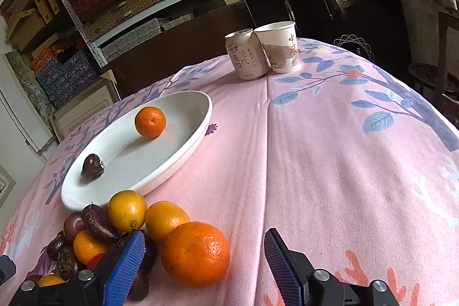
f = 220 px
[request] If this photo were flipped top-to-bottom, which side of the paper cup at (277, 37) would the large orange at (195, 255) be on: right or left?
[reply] left
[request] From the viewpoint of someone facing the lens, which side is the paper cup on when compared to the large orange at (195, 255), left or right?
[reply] left
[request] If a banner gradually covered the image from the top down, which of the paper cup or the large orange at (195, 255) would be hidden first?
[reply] the paper cup
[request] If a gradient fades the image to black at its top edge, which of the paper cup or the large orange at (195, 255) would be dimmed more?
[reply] the paper cup
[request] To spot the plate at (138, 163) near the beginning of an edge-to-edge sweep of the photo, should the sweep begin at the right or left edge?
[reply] left
